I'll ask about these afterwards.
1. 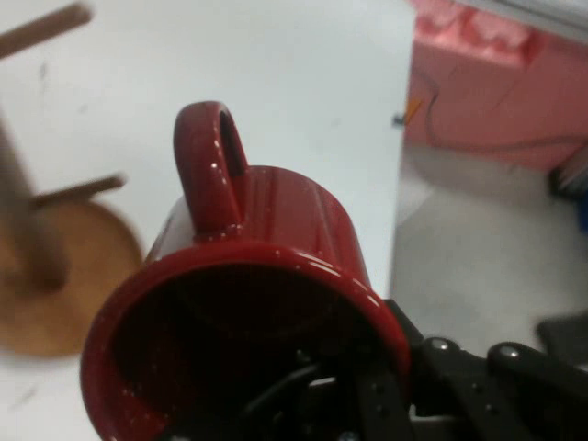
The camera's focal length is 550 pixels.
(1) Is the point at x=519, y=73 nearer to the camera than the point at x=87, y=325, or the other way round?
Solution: The point at x=87, y=325
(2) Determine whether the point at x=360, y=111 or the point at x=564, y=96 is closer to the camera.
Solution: The point at x=360, y=111
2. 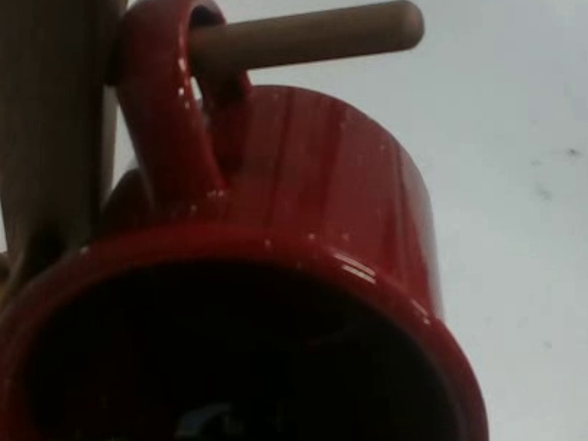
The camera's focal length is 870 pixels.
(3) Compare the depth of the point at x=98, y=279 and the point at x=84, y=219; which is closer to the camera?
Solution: The point at x=98, y=279
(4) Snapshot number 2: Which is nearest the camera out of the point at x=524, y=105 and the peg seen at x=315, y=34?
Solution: The peg seen at x=315, y=34
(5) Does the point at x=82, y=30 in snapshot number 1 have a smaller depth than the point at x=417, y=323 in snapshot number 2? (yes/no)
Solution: No
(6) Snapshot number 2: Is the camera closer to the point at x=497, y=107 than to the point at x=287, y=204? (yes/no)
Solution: No
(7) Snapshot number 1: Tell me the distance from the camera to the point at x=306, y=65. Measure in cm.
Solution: 64.2 centimetres
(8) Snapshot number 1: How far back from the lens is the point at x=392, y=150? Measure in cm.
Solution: 61.4 centimetres
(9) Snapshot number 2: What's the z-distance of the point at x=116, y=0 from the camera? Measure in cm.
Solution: 15.5 centimetres
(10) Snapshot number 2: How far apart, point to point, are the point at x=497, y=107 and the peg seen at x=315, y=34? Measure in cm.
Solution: 41.1 centimetres
